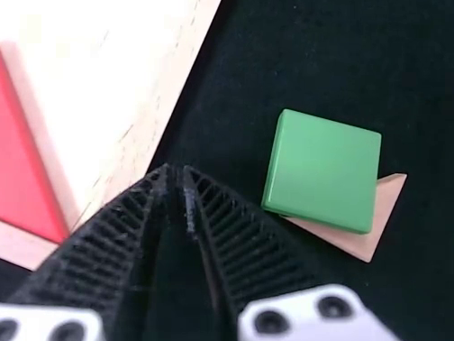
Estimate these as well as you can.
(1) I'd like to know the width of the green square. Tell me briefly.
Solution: Roughly 36 mm.
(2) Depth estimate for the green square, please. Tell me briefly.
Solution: Around 135 mm.
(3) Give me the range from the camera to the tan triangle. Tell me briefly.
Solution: The depth is 143 mm.
